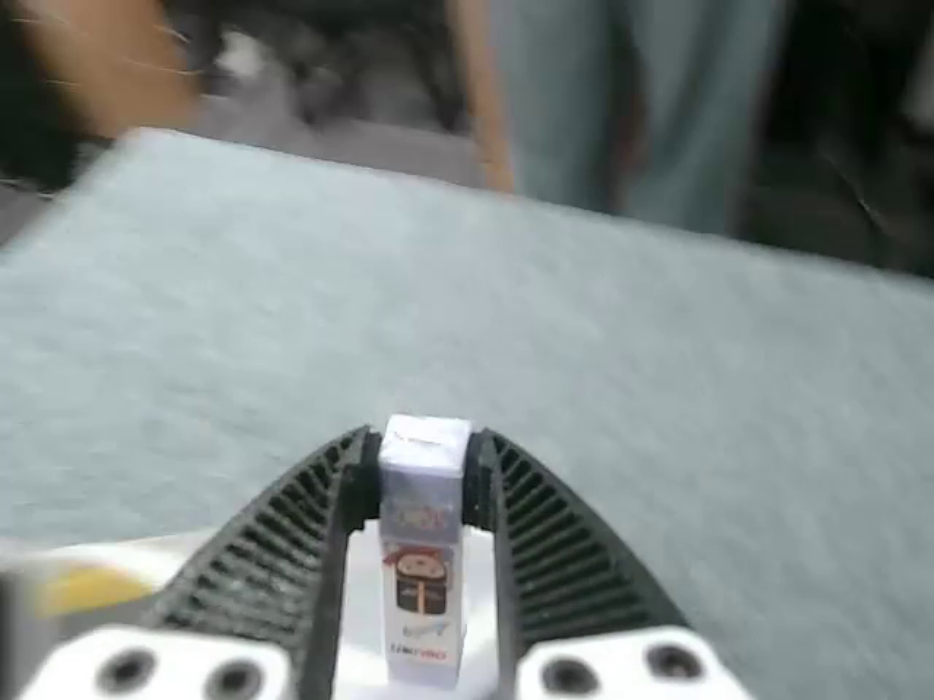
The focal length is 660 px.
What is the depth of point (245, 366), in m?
0.501
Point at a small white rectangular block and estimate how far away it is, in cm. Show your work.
Pixel: (425, 576)
Opposite edges: (379, 550), (461, 553)
Size in the image = sqrt((461 - 379)**2 + (553 - 550)**2) = 82 px
Real size ~ 1.7 cm
Depth = focal length * real size / size in the image = 660 * 1.7 / 82 = 13.7 cm
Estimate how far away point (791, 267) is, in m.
0.468
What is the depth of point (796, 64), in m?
1.339
